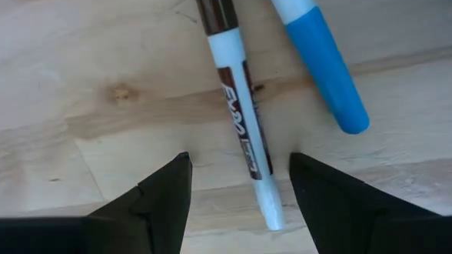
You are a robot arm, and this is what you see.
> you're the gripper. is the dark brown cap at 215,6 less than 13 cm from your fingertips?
Yes.
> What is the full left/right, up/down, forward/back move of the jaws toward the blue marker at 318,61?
2.3 cm to the right, 4.5 cm up, 1.4 cm back.
